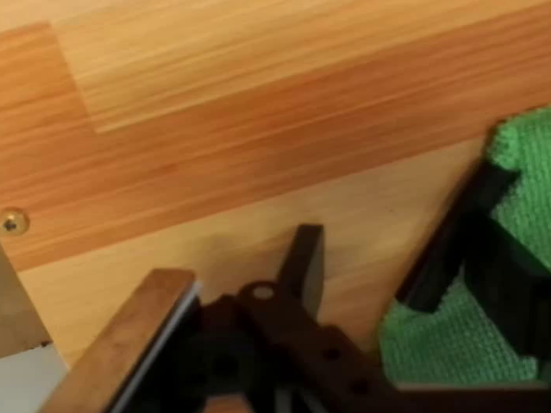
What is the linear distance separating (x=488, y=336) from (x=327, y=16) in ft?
0.347

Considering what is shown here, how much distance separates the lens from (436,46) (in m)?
0.150

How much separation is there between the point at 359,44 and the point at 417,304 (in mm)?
81

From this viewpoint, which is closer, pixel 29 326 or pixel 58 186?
pixel 58 186

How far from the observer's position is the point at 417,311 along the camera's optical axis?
178 mm

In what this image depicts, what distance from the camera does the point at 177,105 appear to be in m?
0.153

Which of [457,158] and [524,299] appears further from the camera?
[457,158]

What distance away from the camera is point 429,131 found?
0.160 metres

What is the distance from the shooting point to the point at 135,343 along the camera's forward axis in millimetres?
105

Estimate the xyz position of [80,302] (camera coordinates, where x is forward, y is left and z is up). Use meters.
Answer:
(0.173, 0.057, -0.028)

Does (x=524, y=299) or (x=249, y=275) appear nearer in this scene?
(x=524, y=299)

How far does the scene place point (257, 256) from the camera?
173mm

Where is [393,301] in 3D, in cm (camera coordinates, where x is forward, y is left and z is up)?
(18.2, -3.8, -3.0)

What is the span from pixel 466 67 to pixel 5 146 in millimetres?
125

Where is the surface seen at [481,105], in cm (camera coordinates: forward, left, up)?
(15.8, -5.8, 2.9)

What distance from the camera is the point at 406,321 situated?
18.2 cm

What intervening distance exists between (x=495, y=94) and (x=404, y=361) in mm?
88

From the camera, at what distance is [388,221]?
0.559 ft

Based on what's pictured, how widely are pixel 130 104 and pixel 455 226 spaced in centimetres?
9.8

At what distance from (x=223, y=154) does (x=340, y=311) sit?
6.4 cm

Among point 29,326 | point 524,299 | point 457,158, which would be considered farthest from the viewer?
point 29,326

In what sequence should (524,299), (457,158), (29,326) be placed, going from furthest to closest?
1. (29,326)
2. (457,158)
3. (524,299)

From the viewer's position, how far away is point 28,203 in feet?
0.529
